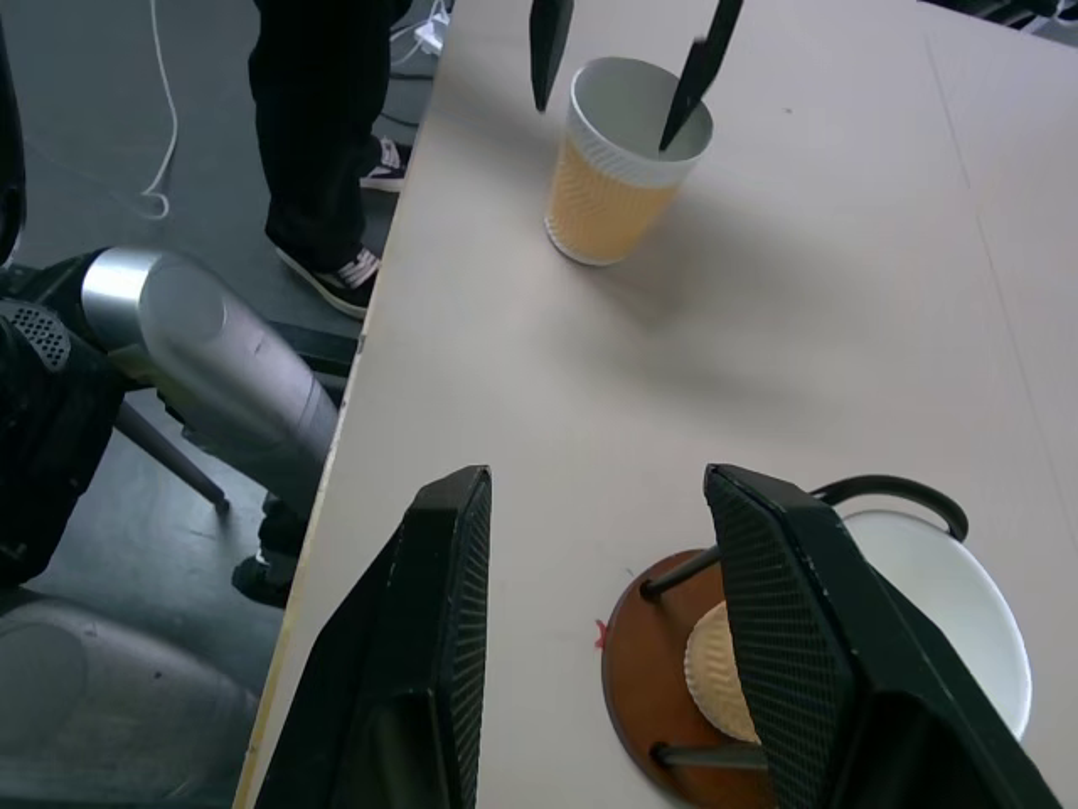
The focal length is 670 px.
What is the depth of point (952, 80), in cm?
54.6
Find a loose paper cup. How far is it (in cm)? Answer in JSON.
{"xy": [622, 164], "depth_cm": 29.5}
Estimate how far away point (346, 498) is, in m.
0.29
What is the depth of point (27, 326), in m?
0.34
